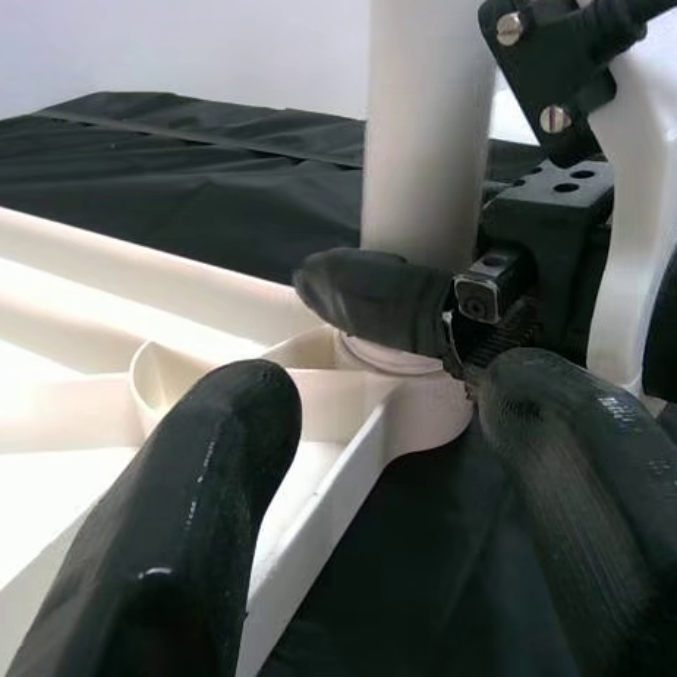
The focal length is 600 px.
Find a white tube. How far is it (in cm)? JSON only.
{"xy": [431, 59], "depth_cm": 15.5}
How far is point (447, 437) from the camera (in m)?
0.210
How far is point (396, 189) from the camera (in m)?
0.175
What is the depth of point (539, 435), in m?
0.079
